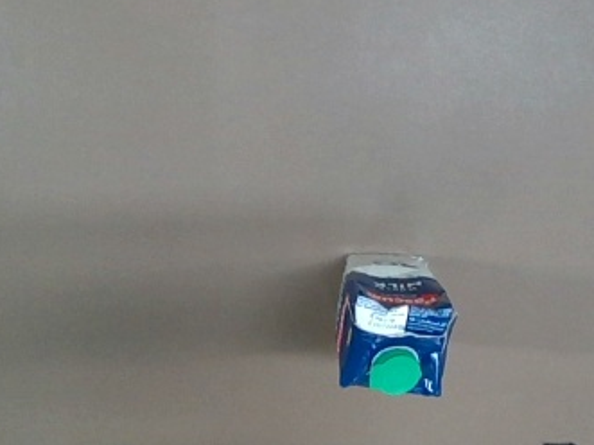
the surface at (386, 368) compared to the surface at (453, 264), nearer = The surface at (386, 368)
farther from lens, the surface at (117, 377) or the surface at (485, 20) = The surface at (117, 377)
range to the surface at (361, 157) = 63.7 cm
